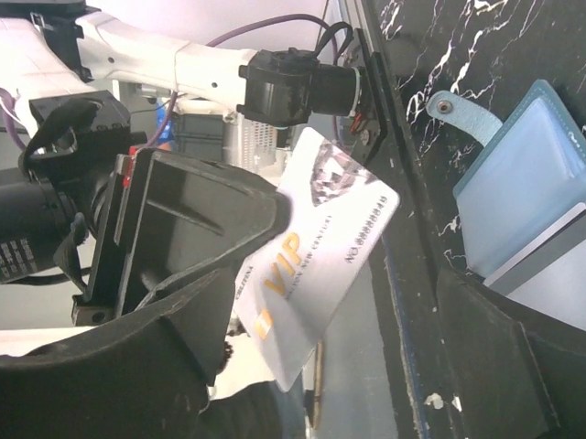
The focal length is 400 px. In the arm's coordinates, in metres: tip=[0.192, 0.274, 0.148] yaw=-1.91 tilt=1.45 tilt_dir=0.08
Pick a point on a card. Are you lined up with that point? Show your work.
Card: at (298, 274)
Going straight down, the gripper lands at: (319, 270)
Gap right in the image ≈ -0.002 m
Gap up in the image ≈ -0.002 m
Image right, in the arm's axes = (cos(yaw), sin(yaw)) = (cos(-1.91), sin(-1.91)) = (-0.333, -0.943)
Image up, in the arm's axes = (-sin(yaw), cos(yaw)) = (0.943, -0.333)
Move = gap right × image right + gap up × image up = -0.002 × (-0.333, -0.943) + (-0.002) × (0.943, -0.333) = (-0.001, 0.003) m
Target = tip + move = (0.192, 0.274) + (-0.001, 0.003) = (0.191, 0.277) m
Length of the move = √((-0.001)² + 0.003²) = 0.003 m
Lined up (within 0.02 m)? 0.003 < 0.02, so yes
